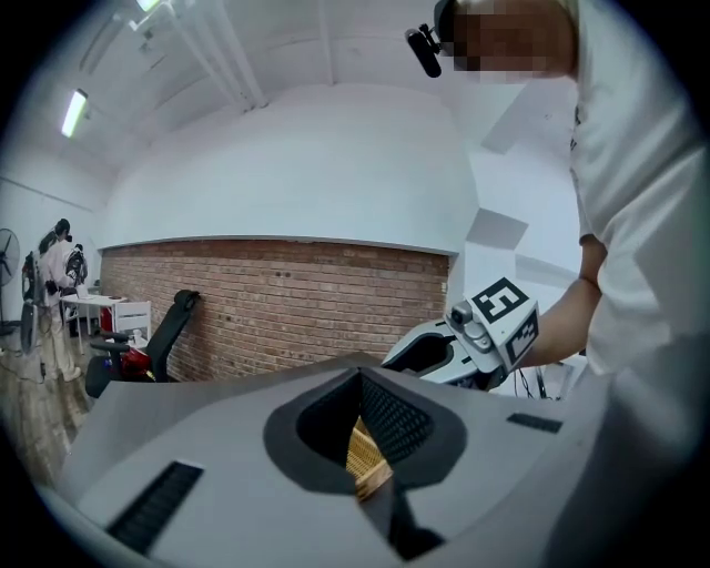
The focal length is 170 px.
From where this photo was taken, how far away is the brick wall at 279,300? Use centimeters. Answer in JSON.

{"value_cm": 105.9}

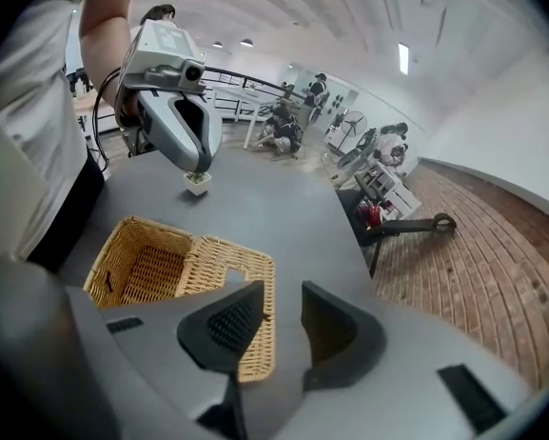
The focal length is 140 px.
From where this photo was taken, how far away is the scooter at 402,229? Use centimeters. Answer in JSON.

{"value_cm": 80.2}

